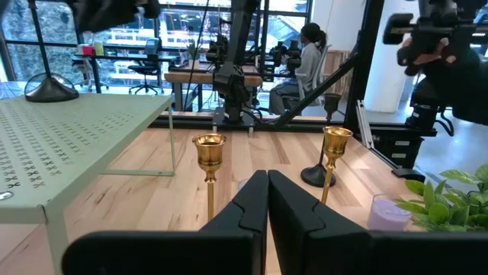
Prompt: Is the TCP nearer the plant at pixel 453,211 or the gold candle stick holder at pixel 209,142?
Response: The gold candle stick holder

